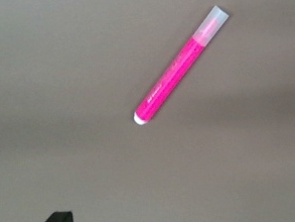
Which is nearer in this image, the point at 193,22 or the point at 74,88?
the point at 193,22

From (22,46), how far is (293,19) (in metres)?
0.249

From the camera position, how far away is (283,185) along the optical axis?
1.308ft

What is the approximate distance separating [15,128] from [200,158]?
0.183 m

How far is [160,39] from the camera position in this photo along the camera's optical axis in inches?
14.09

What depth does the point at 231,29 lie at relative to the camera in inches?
13.61

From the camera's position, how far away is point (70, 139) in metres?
0.407

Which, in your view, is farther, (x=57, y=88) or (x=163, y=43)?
(x=57, y=88)

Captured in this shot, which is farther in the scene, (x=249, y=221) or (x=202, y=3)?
(x=249, y=221)

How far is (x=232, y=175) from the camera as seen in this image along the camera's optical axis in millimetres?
401

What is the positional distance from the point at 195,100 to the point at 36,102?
0.499 feet

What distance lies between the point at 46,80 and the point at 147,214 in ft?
0.568

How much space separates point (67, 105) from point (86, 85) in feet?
0.091

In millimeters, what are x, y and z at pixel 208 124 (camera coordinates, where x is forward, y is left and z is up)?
(383, -61, -13)

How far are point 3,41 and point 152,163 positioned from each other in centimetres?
18.0

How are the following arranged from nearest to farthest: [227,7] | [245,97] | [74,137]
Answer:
[227,7] < [245,97] < [74,137]

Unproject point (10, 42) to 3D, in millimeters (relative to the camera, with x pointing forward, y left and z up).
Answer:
(377, 123, 63)

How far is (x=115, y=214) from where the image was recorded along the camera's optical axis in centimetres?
43.4

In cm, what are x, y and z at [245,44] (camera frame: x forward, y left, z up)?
(34.9, -9.0, 6.1)

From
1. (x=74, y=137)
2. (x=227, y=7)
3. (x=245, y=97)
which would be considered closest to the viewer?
(x=227, y=7)

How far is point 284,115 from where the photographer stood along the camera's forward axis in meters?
0.370

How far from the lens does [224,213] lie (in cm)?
41.9

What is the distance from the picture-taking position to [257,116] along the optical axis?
374 mm
